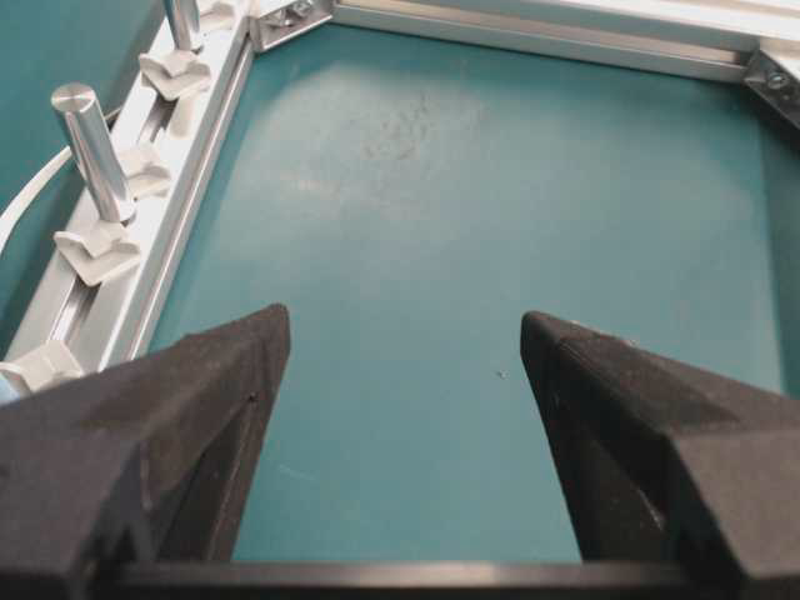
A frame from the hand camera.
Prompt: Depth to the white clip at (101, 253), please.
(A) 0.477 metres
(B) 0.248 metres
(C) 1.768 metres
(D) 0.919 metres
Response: B

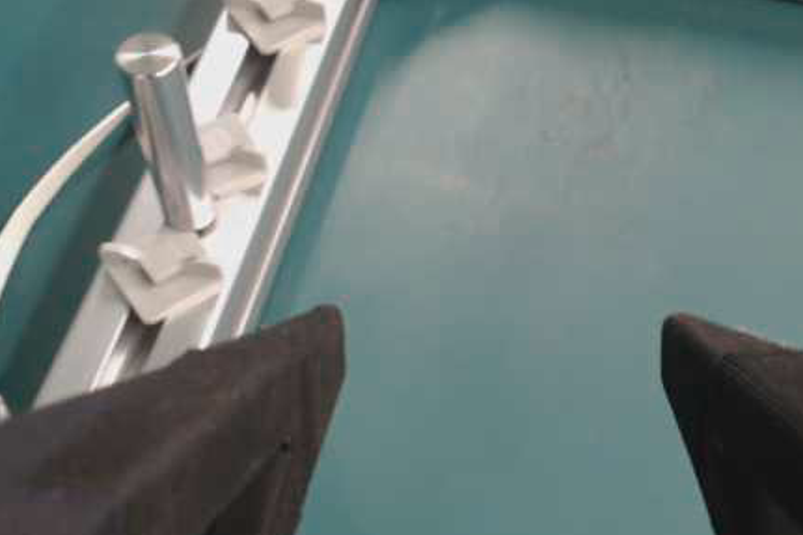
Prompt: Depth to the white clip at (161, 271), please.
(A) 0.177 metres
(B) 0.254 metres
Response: B

